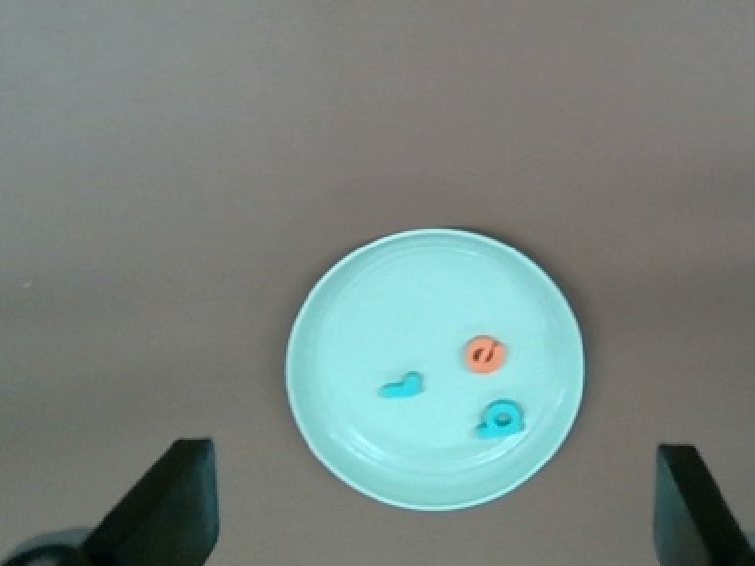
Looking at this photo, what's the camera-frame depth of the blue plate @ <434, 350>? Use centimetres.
52.4 cm

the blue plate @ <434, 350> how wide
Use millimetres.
197 mm

